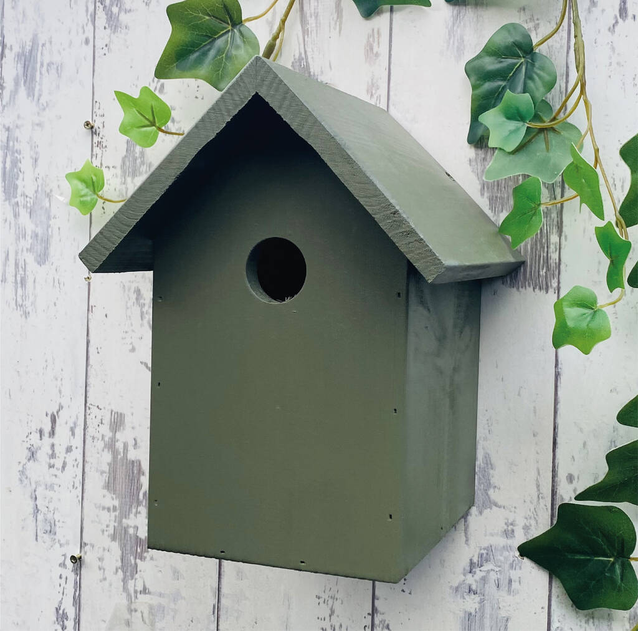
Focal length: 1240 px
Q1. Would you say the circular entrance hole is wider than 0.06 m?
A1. No

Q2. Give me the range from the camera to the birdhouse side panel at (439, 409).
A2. 0.586 m

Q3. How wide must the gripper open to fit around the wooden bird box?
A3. 0.147 m

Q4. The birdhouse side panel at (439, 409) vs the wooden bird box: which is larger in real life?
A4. The wooden bird box

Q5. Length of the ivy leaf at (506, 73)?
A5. 0.059 m

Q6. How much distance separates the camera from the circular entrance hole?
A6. 0.639 m

